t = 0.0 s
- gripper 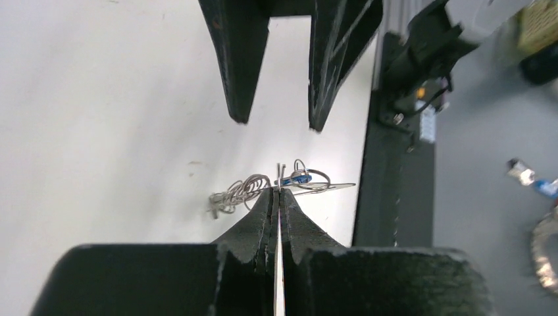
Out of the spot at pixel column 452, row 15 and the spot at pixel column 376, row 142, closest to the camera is the spot at pixel column 452, row 15.
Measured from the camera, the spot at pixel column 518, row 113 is 57.5 cm away.
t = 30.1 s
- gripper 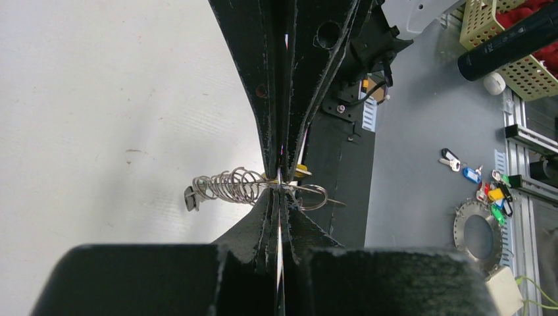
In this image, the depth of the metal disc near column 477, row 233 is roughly 56.5 cm.
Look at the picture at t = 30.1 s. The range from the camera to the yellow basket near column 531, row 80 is 68.2 cm.
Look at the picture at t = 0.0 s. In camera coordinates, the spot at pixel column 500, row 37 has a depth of 63.4 cm.
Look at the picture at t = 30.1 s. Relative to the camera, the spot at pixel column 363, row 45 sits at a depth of 43.4 cm.
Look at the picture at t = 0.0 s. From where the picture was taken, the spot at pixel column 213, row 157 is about 37.9 cm away.
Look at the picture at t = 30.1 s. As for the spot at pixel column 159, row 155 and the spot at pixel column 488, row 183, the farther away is the spot at pixel column 488, row 183.
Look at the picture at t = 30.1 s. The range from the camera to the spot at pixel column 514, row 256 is 59.3 cm.
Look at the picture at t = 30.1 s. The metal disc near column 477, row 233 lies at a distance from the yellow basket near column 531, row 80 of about 41.8 cm.
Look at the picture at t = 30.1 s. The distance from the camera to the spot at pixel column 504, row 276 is 55.5 cm.
